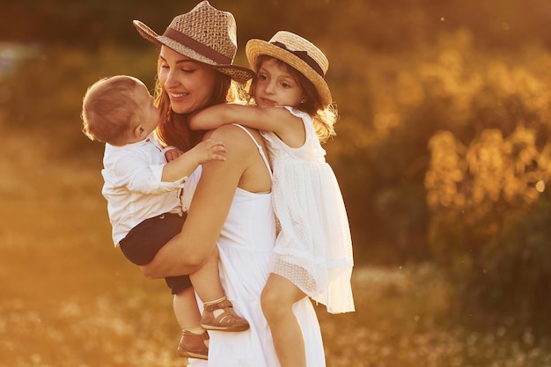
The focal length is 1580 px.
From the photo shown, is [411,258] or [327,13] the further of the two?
[327,13]

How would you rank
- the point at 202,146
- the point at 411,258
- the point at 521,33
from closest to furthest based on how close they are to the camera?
the point at 202,146, the point at 411,258, the point at 521,33

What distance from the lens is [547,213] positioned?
488 inches

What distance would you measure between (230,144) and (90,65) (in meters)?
38.1

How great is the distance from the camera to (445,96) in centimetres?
1856

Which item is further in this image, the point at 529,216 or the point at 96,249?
the point at 96,249

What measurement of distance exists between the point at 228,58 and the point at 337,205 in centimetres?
67

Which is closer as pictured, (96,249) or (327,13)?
(96,249)

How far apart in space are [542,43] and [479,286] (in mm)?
26925

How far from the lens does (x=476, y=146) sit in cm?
1484

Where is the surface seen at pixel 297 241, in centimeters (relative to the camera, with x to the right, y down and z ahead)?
(8, 20, 543)

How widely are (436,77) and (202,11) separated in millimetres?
13593

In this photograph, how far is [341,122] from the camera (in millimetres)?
23764

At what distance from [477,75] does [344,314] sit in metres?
4.16

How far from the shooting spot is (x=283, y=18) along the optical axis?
4784 cm

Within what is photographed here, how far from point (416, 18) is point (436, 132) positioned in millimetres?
24235

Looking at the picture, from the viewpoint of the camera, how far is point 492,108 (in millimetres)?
17008

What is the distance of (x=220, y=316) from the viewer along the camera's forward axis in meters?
5.36

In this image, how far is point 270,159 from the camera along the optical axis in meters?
5.54

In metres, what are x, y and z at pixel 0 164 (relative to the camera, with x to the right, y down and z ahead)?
(-5.86, -0.41, 33.65)

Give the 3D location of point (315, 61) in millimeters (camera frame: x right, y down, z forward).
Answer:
(151, -462, 5964)

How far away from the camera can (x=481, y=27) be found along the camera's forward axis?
43.3 m

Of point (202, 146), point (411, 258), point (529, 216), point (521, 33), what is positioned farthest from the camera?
point (521, 33)
